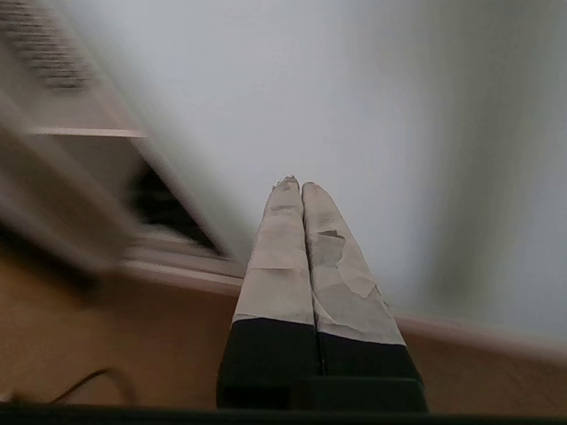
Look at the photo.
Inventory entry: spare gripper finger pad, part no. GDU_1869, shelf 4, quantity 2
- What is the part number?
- GDU_1869
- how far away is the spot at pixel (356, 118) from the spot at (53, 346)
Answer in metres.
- 1.110 metres.
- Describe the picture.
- A gripper with two closed, worn, tape-covered fingers points towards a blurry pale wall or panel above a brown floor, with a pale structure and a dark opening on the left and a dark cable at the lower left.
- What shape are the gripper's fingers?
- They are long and narrow, tapering towards the tips.
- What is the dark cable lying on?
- The cable is on the brown floor.
